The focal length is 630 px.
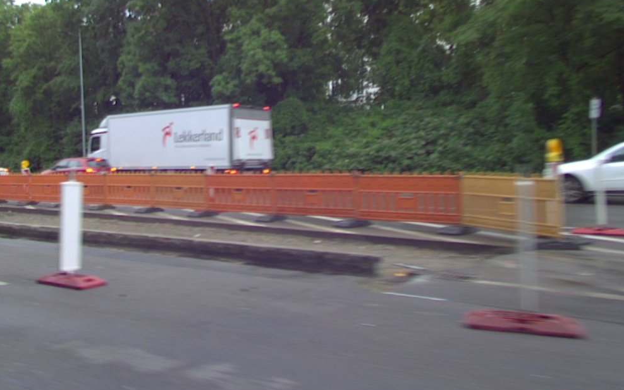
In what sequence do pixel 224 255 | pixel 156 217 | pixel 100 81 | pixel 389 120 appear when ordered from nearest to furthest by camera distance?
pixel 224 255
pixel 156 217
pixel 389 120
pixel 100 81

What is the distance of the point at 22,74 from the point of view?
5186 cm

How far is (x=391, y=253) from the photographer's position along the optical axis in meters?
11.3

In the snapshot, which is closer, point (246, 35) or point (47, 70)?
point (246, 35)

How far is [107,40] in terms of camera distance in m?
37.9

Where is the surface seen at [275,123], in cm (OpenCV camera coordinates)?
(-154, -292, 2660)

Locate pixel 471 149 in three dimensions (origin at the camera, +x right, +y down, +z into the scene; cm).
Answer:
(591, -171, 2547)

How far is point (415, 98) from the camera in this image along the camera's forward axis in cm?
3037

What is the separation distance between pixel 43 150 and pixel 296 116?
22.6 metres

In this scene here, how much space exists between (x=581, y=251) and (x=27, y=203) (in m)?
17.2

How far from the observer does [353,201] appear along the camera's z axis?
45.0 feet

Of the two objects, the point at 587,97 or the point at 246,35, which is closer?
the point at 587,97

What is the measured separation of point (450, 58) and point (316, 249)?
2509 centimetres

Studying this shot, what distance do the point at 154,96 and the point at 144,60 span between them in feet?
9.86

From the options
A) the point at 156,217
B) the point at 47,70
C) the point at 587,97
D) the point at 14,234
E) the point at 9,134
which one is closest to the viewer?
the point at 14,234

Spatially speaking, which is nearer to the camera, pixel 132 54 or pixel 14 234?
pixel 14 234

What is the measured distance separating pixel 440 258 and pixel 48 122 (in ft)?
136

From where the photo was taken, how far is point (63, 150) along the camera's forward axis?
44.9 m

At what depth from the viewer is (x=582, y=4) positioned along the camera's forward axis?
74.9 feet

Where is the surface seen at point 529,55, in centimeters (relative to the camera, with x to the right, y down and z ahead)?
(905, -578, 2877)

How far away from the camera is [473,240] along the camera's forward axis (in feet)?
37.1

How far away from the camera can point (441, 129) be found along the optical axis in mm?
27125

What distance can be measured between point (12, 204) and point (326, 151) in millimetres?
14036
